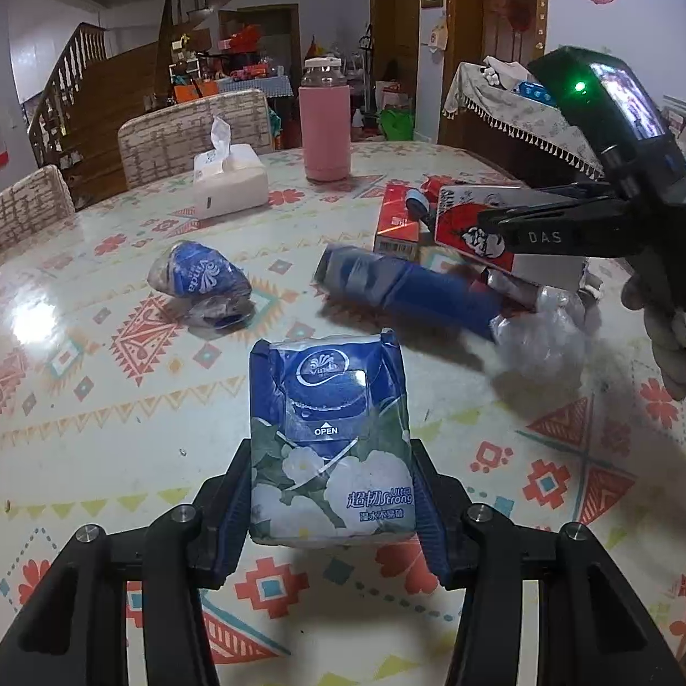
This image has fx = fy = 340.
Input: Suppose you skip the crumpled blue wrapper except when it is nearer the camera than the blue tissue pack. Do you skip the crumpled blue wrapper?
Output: Yes.
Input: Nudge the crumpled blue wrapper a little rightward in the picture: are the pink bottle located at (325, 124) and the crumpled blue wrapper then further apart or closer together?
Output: Closer together.
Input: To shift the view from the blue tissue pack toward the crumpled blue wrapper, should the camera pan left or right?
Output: Left.
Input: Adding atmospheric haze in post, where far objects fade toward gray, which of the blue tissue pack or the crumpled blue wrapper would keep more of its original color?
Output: The blue tissue pack.
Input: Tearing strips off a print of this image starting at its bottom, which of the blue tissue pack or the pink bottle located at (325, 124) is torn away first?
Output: The blue tissue pack.
